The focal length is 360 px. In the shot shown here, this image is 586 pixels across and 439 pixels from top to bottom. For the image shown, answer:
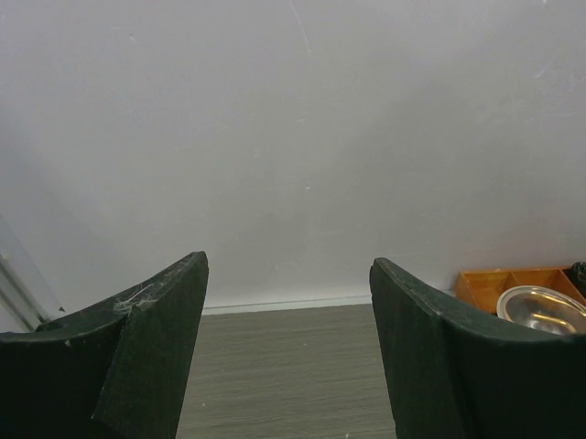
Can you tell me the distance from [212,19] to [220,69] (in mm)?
51

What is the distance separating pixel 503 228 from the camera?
578 mm

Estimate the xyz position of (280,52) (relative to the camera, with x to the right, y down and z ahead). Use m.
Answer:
(-0.014, -0.186, 0.395)

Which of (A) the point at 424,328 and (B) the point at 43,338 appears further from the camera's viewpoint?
(A) the point at 424,328

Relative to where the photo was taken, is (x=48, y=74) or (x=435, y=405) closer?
(x=435, y=405)

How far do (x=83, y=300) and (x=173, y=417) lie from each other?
60.4 cm

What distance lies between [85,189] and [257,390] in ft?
1.213

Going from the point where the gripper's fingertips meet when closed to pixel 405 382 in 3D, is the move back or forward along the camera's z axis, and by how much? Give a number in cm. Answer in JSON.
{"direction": "back", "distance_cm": 4.6}

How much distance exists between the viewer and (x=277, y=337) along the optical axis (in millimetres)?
583

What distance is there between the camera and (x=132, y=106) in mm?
418

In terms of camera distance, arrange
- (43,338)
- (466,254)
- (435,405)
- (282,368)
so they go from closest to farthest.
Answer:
(43,338)
(435,405)
(282,368)
(466,254)

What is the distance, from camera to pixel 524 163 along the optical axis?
1.653 ft

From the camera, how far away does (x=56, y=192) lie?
48.0cm

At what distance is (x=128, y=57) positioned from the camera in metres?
0.386

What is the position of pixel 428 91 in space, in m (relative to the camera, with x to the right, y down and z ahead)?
(0.163, -0.158, 0.432)

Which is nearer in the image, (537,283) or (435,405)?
(435,405)

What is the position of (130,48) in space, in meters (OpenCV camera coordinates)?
(-0.174, -0.186, 0.380)

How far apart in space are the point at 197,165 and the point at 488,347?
45.1 centimetres

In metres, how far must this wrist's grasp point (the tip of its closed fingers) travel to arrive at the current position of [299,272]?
0.464

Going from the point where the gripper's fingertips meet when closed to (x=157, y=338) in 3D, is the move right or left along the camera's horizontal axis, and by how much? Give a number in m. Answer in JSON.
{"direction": "left", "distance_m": 0.034}

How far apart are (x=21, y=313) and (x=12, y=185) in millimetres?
251

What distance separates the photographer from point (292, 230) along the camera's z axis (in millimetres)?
550

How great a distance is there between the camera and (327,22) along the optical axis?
379 mm

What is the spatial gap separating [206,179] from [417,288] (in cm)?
41.6

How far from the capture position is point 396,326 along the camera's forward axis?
0.369 feet

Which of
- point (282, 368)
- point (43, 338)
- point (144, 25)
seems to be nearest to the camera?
point (43, 338)

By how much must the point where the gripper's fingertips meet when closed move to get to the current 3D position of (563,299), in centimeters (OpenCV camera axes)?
(21.2, 4.4, 12.6)
